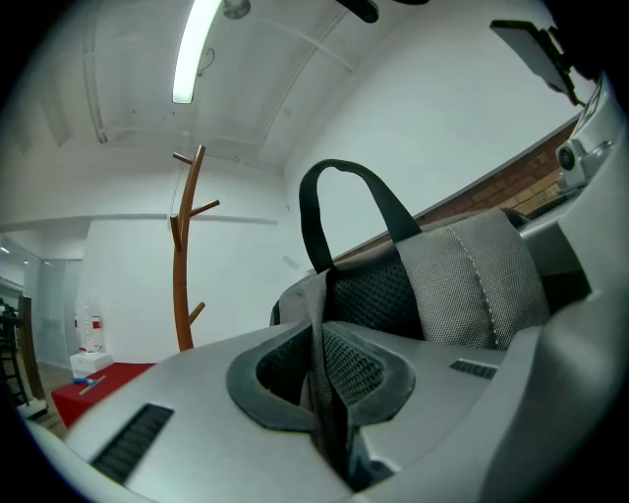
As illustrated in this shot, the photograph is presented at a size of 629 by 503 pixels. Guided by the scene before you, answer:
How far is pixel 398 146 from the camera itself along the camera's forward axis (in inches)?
32.46

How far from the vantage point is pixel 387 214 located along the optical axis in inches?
4.18

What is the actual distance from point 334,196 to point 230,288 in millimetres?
1374

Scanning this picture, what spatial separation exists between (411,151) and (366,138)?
433 mm

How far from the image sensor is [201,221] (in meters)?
1.376

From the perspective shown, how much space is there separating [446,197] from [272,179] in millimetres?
2180

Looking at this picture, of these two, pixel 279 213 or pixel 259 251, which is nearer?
pixel 259 251

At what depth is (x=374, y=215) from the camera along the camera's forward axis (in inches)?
40.64

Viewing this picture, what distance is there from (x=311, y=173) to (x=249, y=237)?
1.727m

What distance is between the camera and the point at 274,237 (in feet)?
6.051

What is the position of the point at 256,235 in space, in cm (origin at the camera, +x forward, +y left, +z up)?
(170.6, 72.9, 15.5)

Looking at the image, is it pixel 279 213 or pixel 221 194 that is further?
pixel 279 213

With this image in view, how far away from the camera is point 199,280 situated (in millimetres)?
1201

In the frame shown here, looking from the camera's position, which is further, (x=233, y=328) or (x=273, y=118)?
(x=273, y=118)

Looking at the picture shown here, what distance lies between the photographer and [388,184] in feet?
3.024

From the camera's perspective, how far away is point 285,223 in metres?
2.002

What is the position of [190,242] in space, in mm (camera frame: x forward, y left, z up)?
(1250, 1294, 61)

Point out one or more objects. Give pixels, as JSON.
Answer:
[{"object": "strap", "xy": [316, 372]}]
